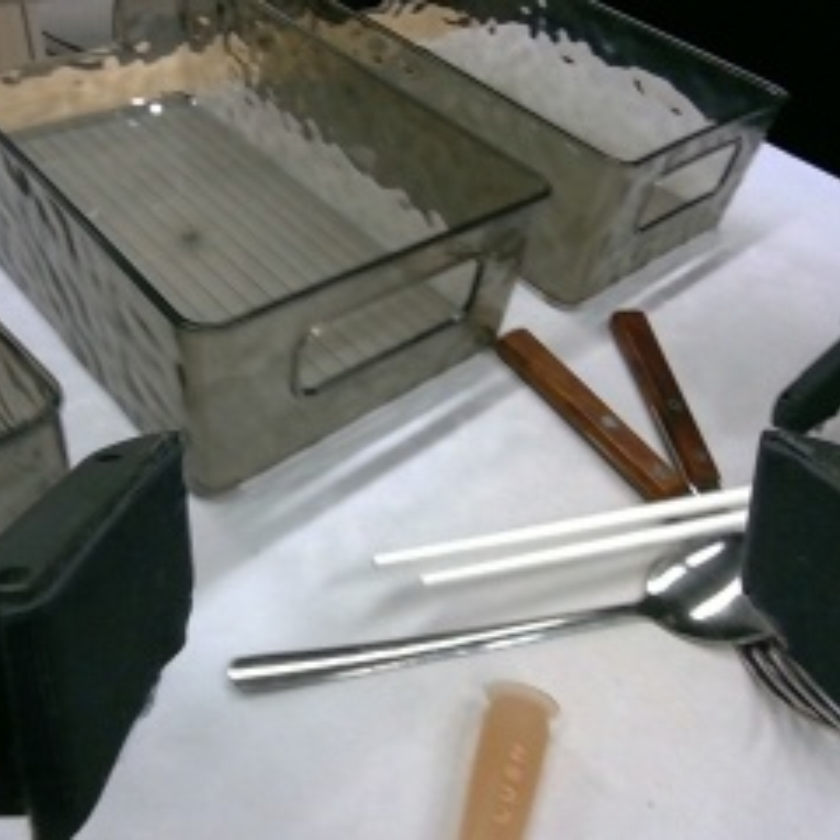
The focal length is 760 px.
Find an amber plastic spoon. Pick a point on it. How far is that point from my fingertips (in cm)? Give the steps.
Where the fingertips would meet: pixel (474, 471), depth: about 11.4 cm
Amber plastic spoon: pixel (502, 757), depth: about 19.6 cm
Ahead = object depth - fingertip depth = 19.6 - 11.4 = 8.2 cm
Right of the fingertips: about 1.4 cm
Down from the fingertips: about 8.0 cm
Distance = sqrt(ahead^2 + right^2 + down^2) = sqrt(8.2^2 + 1.4^2 + 8.0^2) = 11.5 cm
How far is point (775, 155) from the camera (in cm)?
51.5
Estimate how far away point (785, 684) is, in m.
0.235
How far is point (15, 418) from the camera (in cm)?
20.9
